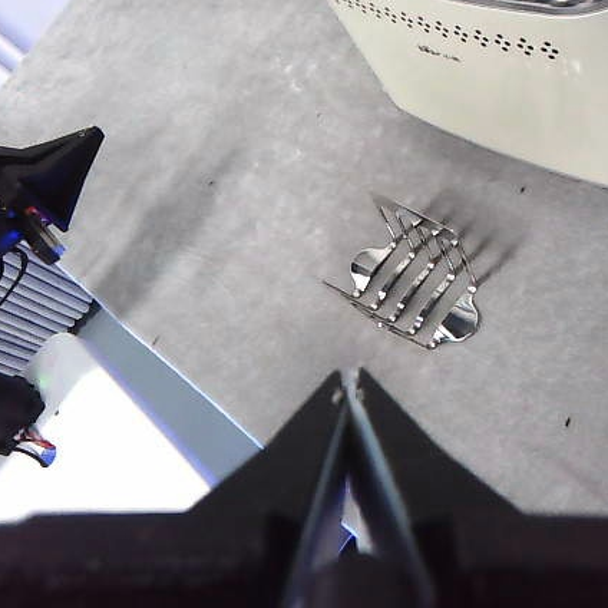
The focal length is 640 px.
Moving straight along its axis, the tool tip reaches the level of the toaster after twenty-one centimetres.
Measured sideways from the fingers, the position of the toaster is eleven centimetres to the right.
For the arm to point straight at the toaster, its up/down shift in the gripper's own frame is six centimetres up.
